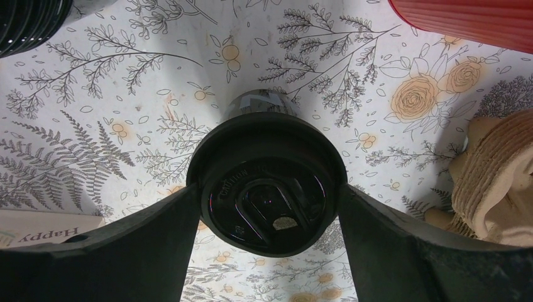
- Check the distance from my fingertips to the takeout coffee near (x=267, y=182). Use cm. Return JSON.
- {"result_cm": 1.3}
